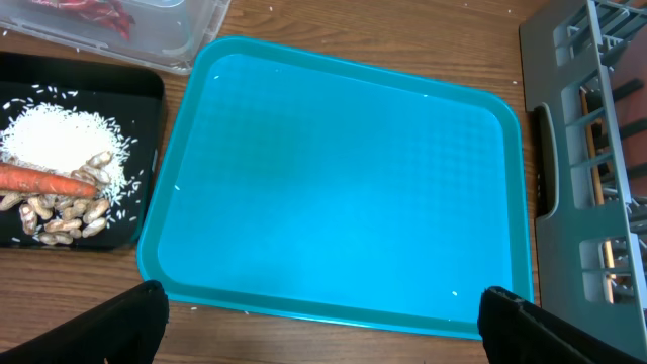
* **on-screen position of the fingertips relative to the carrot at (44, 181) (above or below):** Below.
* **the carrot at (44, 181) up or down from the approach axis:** Down.
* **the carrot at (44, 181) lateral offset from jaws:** Left by 0.253 meters.
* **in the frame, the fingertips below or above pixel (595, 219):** Below.
